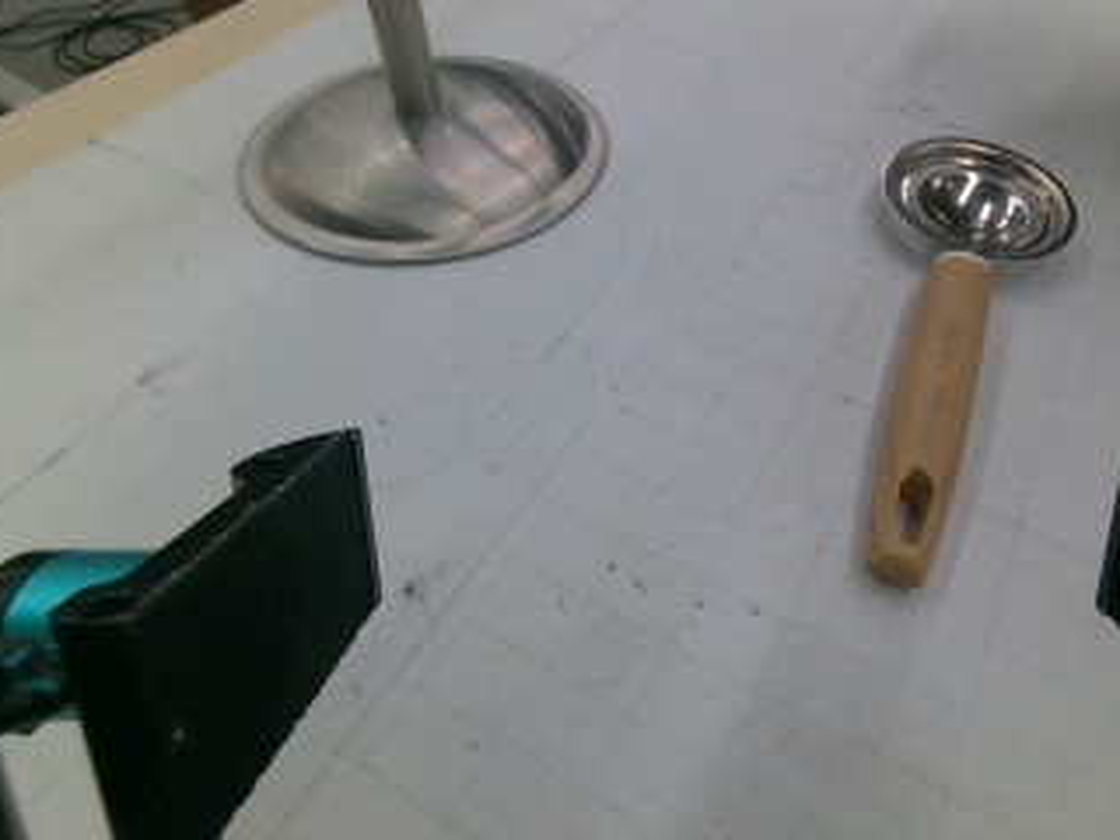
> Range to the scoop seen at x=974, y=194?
The scoop seen at x=974, y=194 sits about 30.1 cm away.
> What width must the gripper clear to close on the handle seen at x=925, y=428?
It measures about 2.3 cm.
